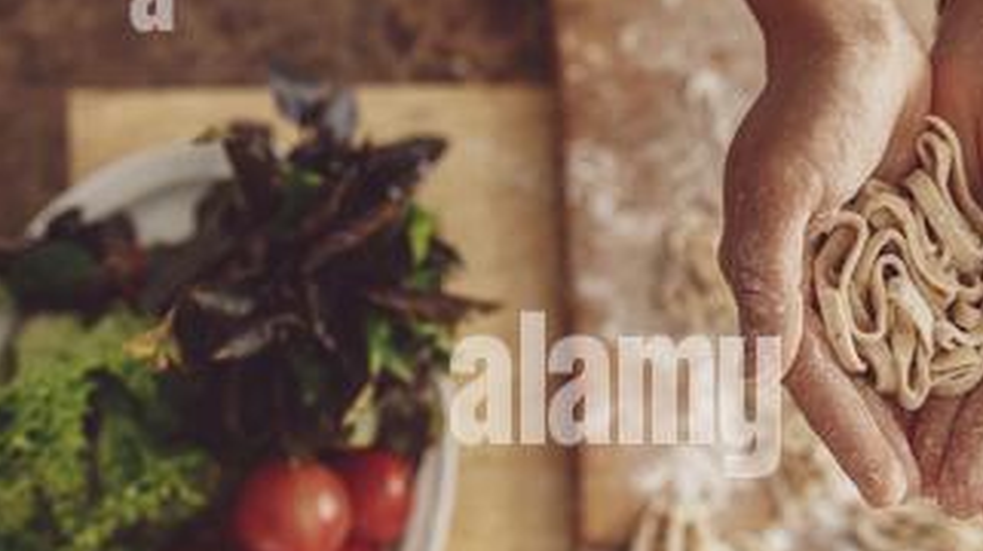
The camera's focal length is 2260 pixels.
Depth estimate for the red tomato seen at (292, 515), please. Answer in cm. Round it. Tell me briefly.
104 cm.
